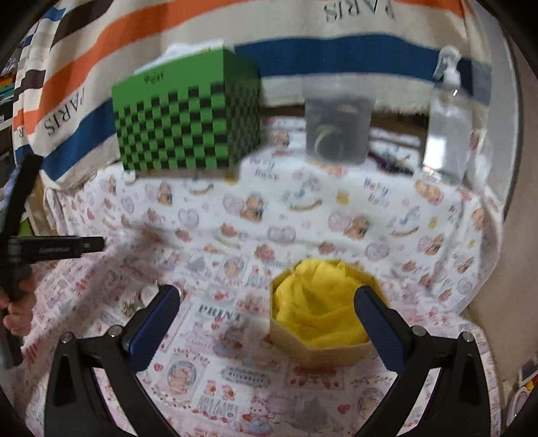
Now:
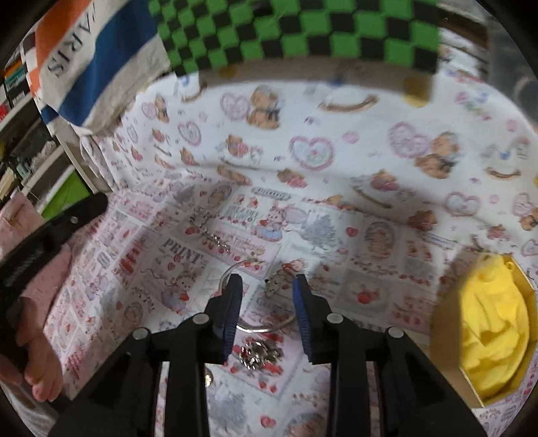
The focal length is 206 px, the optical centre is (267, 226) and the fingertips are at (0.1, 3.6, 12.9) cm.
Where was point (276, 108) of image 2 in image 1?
[170, 193]
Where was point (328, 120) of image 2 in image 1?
[193, 199]
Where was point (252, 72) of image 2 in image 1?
[159, 173]
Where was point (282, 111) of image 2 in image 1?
[173, 195]
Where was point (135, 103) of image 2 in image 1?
[96, 176]
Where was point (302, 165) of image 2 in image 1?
[185, 226]
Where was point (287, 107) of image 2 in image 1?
[175, 193]
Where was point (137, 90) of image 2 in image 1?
[99, 167]
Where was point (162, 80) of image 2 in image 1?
[115, 165]
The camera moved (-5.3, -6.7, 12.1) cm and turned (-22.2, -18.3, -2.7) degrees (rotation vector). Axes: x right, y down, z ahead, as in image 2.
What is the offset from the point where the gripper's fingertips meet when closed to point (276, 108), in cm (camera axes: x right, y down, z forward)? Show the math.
In image 1: (170, 193)
Lens distortion: too large to triangulate
Depth ≈ 13.2 cm
Right of the camera ≈ 0.6 cm
Down from the camera ≈ -8.6 cm
From the fingertips = (right, down, depth) - fingertips = (0.6, -8.6, 13.2) - (0.1, 3.6, 12.9) = (0.5, -12.2, 0.3) cm
Between the fingers? no
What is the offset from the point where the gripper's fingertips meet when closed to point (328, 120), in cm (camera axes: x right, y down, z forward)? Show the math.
In image 1: (193, 199)
Lens distortion: too large to triangulate
Depth ≈ 12.2 cm
Right of the camera ≈ 4.1 cm
Down from the camera ≈ -7.2 cm
From the fingertips = (right, down, depth) - fingertips = (4.1, -7.2, 12.2) - (0.1, 3.6, 12.9) = (4.0, -10.8, -0.7) cm
Between the fingers? no
